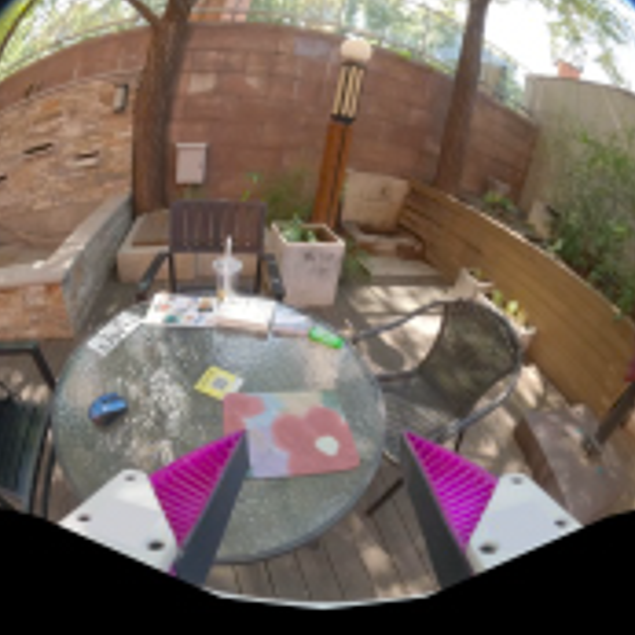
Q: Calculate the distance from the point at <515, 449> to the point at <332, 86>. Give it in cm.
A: It's about 384.5 cm.
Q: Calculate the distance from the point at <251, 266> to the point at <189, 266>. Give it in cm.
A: It's about 51.3 cm.
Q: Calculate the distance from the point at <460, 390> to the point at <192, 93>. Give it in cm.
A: It's about 358.8 cm.
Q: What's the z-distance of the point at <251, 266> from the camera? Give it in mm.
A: I'd say 2551 mm.
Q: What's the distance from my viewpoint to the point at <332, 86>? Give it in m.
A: That's 2.956 m.
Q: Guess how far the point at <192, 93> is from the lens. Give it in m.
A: 2.597 m or so.
